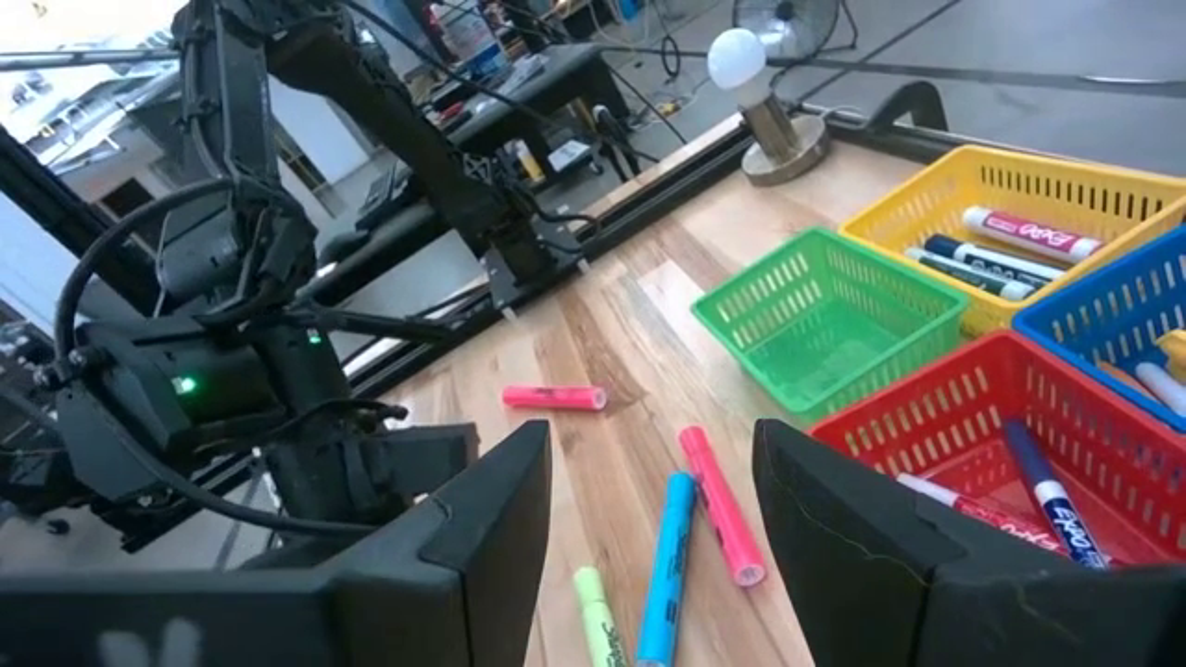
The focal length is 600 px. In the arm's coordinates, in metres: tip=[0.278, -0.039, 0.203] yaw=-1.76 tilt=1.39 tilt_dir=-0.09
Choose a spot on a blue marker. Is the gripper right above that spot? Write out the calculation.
Blue marker: at (660, 614)
Spot straight below the gripper: below the picture
Gap right in the picture ≈ -0.076 m
Gap up in the picture ≈ 0.106 m
Picture right, in the arm's axes = (cos(yaw), sin(yaw)) = (cos(-1.76), sin(-1.76)) = (-0.188, -0.982)
Picture up, in the arm's axes = (-sin(yaw), cos(yaw)) = (0.982, -0.188)
Move = gap right × picture right + gap up × picture up = -0.076 × (-0.188, -0.982) + 0.106 × (0.982, -0.188) = (0.118, 0.055) m
Goal = tip + move = (0.278, -0.039) + (0.118, 0.055) = (0.396, 0.016) m
Length of the move = √(0.118² + 0.055²) = 0.130 m
Lined up (within 0.02 m)? 0.130 ≥ 0.02, so no
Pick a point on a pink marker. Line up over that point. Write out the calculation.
Pink marker: at (744, 556)
Spot straight below the gripper: below the picture
Gap right in the picture ≈ -0.025 m
Gap up in the picture ≈ 0.122 m
Picture right, in the arm's axes = (cos(yaw), sin(yaw)) = (cos(-1.76), sin(-1.76)) = (-0.188, -0.982)
Picture up, in the arm's axes = (-sin(yaw), cos(yaw)) = (0.982, -0.188)
Move = gap right × picture right + gap up × picture up = -0.025 × (-0.188, -0.982) + 0.122 × (0.982, -0.188) = (0.125, 0.002) m
Goal = tip + move = (0.278, -0.039) + (0.125, 0.002) = (0.403, -0.037) m
Length of the move = √(0.125² + 0.002²) = 0.125 m
Already lined up (within 0.02 m)? 0.125 ≥ 0.02, so no
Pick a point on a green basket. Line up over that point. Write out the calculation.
Green basket: at (829, 317)
Spot straight below the gripper: below the picture
Gap right in the picture ≈ 0.077 m
Gap up in the picture ≈ 0.302 m
Picture right, in the arm's axes = (cos(yaw), sin(yaw)) = (cos(-1.76), sin(-1.76)) = (-0.188, -0.982)
Picture up, in the arm's axes = (-sin(yaw), cos(yaw)) = (0.982, -0.188)
Move = gap right × picture right + gap up × picture up = 0.077 × (-0.188, -0.982) + 0.302 × (0.982, -0.188) = (0.282, -0.132) m
Goal = tip + move = (0.278, -0.039) + (0.282, -0.132) = (0.560, -0.171) m
Length of the move = √(0.282² + (-0.132)²) = 0.311 m
Already lined up (within 0.02 m)? 0.311 ≥ 0.02, so no
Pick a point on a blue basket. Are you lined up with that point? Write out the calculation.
Blue basket: at (1097, 323)
Spot straight below the gripper: below the picture
Gap right in the picture ≈ 0.177 m
Gap up in the picture ≈ 0.168 m
Picture right, in the arm's axes = (cos(yaw), sin(yaw)) = (cos(-1.76), sin(-1.76)) = (-0.188, -0.982)
Picture up, in the arm's axes = (-sin(yaw), cos(yaw)) = (0.982, -0.188)
Move = gap right × picture right + gap up × picture up = 0.177 × (-0.188, -0.982) + 0.168 × (0.982, -0.188) = (0.132, -0.205) m
Goal = tip + move = (0.278, -0.039) + (0.132, -0.205) = (0.410, -0.244) m
Length of the move = √(0.132² + (-0.205)²) = 0.244 m
Lined up (within 0.02 m)? 0.244 ≥ 0.02, so no
